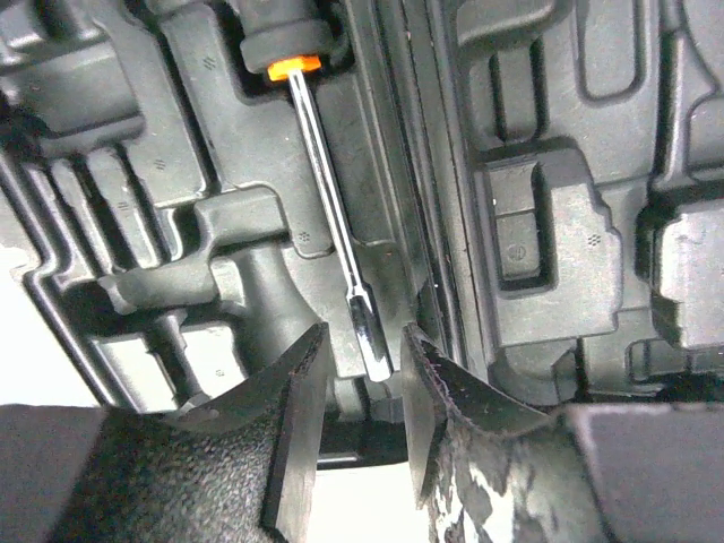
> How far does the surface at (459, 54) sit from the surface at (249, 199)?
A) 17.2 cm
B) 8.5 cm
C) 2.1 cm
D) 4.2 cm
B
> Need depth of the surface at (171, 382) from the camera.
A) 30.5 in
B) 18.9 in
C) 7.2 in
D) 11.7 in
C
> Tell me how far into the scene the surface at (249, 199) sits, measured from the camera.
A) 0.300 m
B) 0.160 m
B
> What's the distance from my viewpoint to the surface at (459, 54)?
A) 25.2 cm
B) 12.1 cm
B
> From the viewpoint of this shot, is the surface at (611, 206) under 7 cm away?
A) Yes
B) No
B
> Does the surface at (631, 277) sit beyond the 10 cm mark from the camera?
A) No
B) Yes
B
